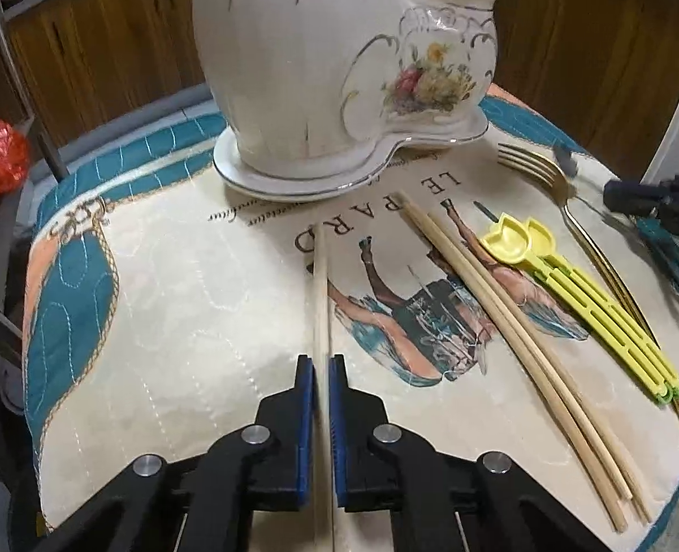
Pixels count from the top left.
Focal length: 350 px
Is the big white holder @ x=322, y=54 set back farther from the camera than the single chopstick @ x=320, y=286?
no

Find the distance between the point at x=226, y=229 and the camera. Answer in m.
0.169 m

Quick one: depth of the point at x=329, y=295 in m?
0.148 m

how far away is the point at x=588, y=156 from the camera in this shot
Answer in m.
0.233 m

